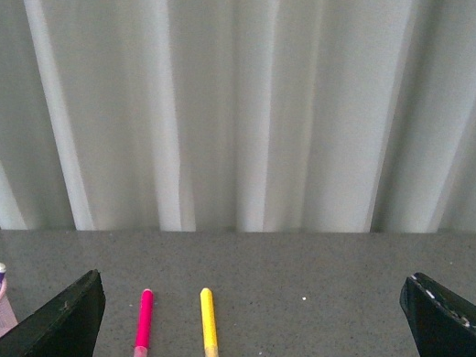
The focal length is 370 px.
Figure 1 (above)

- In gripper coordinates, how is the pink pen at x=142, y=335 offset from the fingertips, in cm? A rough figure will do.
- 10 centimetres left; 28 centimetres down; 22 centimetres forward
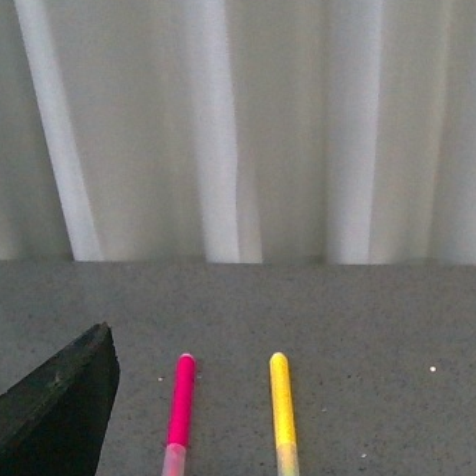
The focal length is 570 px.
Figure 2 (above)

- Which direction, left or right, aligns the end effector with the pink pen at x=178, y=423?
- left
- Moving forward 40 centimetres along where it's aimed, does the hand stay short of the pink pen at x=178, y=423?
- no
